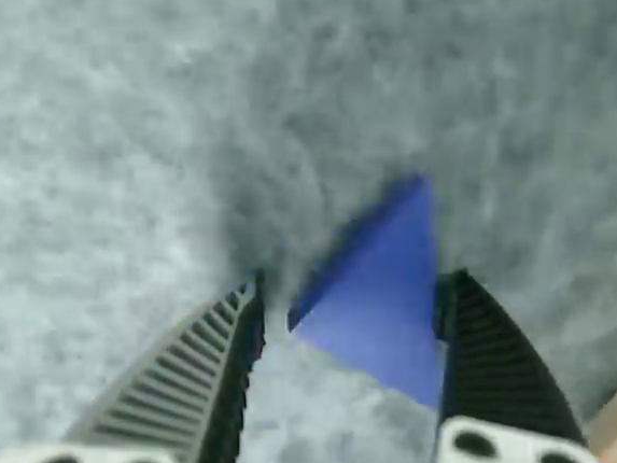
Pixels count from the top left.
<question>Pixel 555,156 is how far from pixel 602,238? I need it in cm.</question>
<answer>2.3 centimetres</answer>
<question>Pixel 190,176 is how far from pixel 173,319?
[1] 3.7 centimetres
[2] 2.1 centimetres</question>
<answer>[1]</answer>
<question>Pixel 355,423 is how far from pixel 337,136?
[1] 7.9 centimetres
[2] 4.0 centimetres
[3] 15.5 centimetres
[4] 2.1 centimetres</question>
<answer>[1]</answer>
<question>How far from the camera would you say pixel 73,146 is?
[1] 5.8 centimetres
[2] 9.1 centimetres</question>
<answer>[2]</answer>
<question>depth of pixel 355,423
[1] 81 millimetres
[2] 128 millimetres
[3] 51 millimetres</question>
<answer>[2]</answer>
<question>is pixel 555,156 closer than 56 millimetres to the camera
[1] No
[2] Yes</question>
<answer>[1]</answer>
